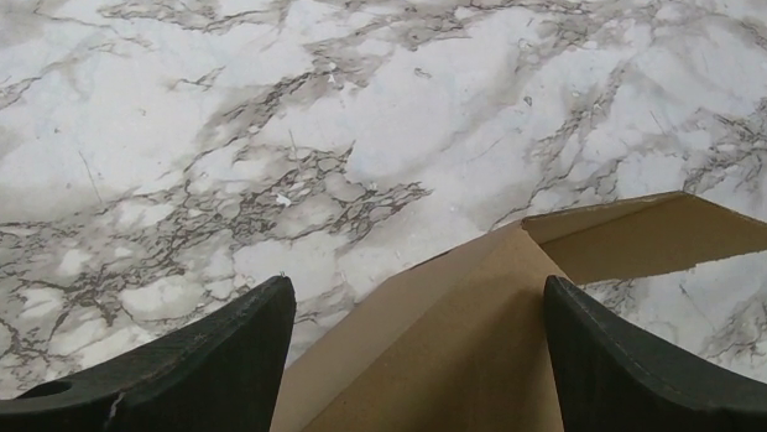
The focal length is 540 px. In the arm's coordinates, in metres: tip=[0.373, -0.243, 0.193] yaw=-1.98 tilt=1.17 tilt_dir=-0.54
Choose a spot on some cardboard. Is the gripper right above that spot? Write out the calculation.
Cardboard: at (417, 423)
Going straight down, the gripper lands at: (336, 331)
Offset right in the picture ≈ 0.000 m
Offset up in the picture ≈ -0.035 m
Picture right, in the arm's axes = (cos(yaw), sin(yaw)) = (cos(-1.98), sin(-1.98)) = (-0.398, -0.917)
Picture up, in the arm's axes = (-sin(yaw), cos(yaw)) = (0.917, -0.398)
Move = offset right × picture right + offset up × picture up = 0.000 × (-0.398, -0.917) + (-0.035) × (0.917, -0.398) = (-0.032, 0.014) m
Target = tip + move = (0.373, -0.243) + (-0.032, 0.014) = (0.341, -0.229) m
Length of the move = √((-0.032)² + 0.014²) = 0.035 m
Lined up (within 0.02 m)? 0.035 ≥ 0.02, so no
